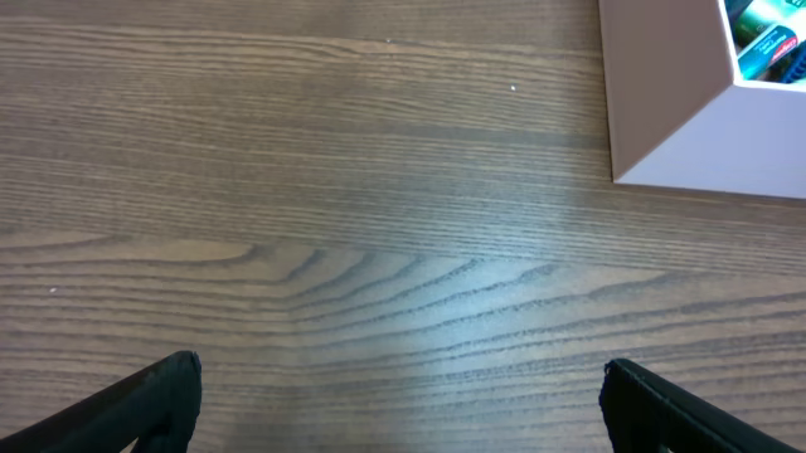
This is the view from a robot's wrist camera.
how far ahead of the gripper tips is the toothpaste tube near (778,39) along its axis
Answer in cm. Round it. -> about 21 cm
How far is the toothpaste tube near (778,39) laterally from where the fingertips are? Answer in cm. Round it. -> 23 cm to the right
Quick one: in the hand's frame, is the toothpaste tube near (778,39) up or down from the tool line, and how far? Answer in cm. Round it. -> 7 cm up
